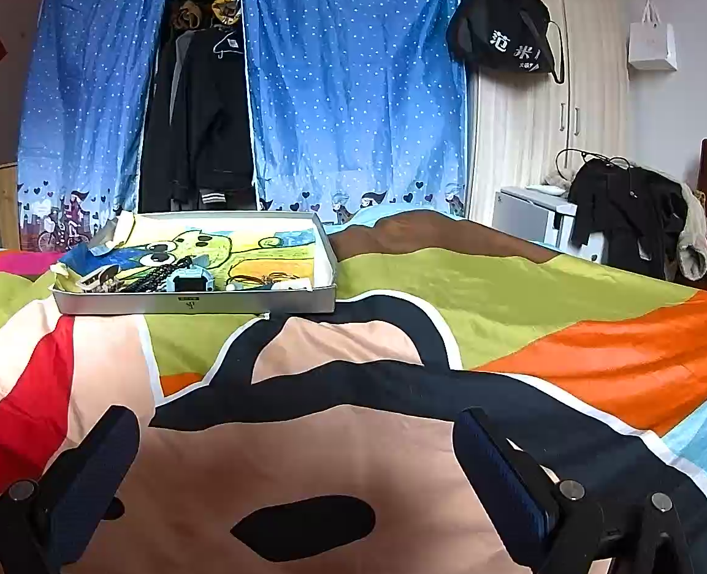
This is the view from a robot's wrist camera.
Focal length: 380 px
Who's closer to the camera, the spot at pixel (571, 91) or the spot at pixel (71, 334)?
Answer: the spot at pixel (71, 334)
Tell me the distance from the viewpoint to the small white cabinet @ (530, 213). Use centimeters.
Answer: 91.2 cm
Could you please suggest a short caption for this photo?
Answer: Colorful bed in a cozy bedroom
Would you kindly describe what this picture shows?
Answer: Two dark gripper fingers reach over a bed with a bright cartoon-style cover and a shallow box of assorted items, with starry blue curtains, hanging clothes and a pale wardrobe behind.
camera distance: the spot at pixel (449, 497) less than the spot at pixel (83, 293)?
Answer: yep
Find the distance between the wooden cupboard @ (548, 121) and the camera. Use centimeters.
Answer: 107.0 cm
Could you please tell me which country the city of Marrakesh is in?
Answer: Marrakesh is in Morocco.
